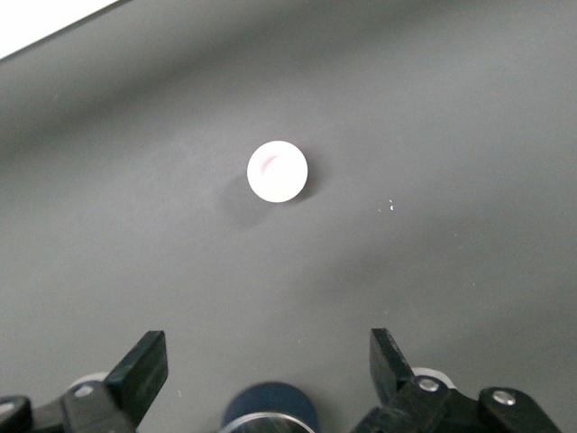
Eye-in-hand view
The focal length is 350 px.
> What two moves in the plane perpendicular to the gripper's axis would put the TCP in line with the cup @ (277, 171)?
left 9 millimetres / up 100 millimetres
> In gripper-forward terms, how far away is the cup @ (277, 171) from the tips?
approximately 309 millimetres
